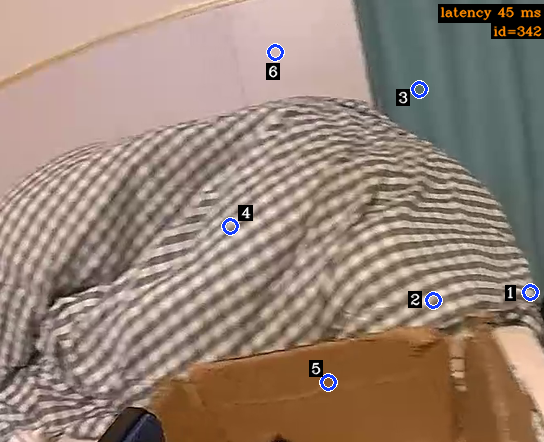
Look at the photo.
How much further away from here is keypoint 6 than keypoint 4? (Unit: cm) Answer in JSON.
{"value_cm": 74.5}
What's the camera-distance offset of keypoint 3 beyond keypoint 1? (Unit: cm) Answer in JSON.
{"value_cm": 78.4}
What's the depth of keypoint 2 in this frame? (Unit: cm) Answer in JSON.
{"value_cm": 49.0}
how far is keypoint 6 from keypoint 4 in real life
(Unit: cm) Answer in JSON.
{"value_cm": 87.4}
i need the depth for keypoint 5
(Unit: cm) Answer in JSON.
{"value_cm": 38.1}
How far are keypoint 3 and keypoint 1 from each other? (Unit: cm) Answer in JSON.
{"value_cm": 91.3}
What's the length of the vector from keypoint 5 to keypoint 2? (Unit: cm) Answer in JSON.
{"value_cm": 16.9}
